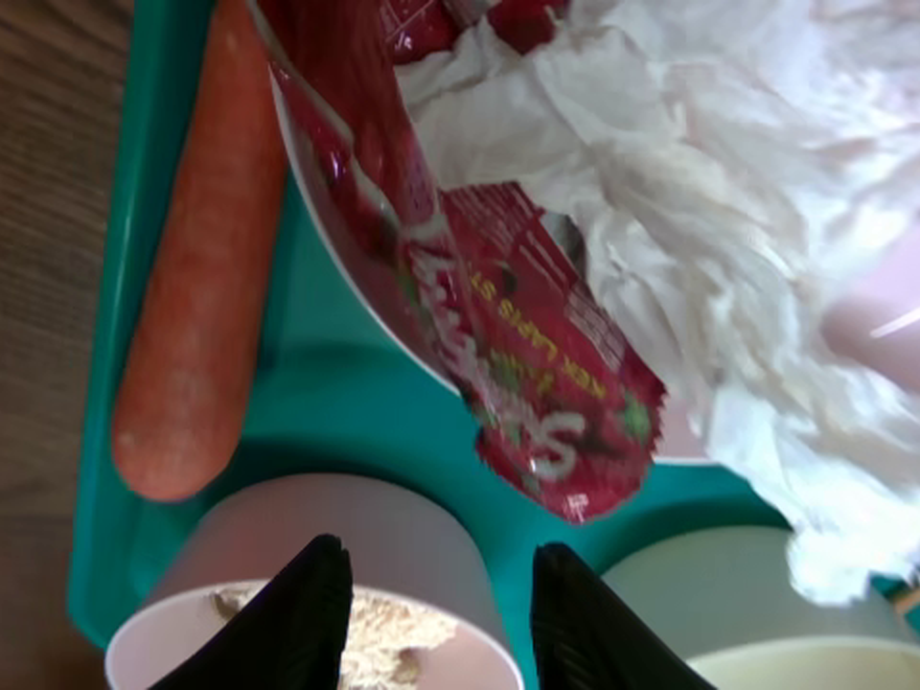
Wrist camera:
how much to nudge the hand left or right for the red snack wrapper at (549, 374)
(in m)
0.019 right
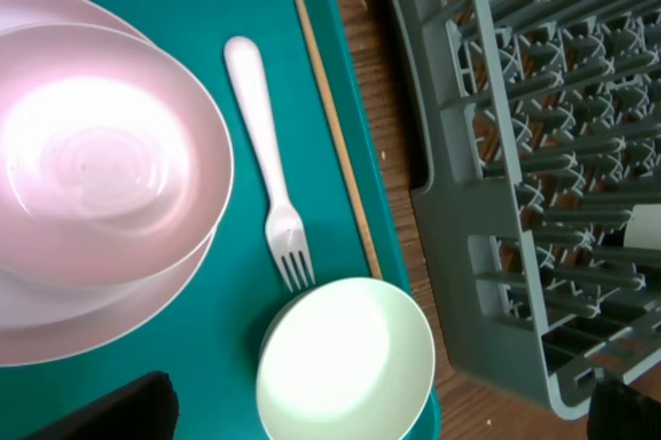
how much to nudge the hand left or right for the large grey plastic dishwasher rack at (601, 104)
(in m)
0.191 right
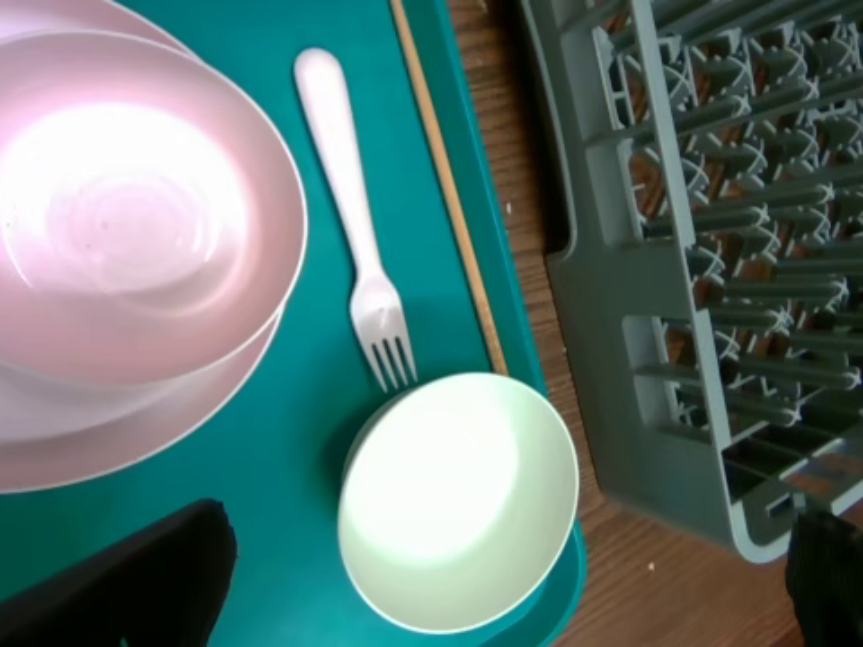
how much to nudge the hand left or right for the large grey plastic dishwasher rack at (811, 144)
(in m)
0.195 right
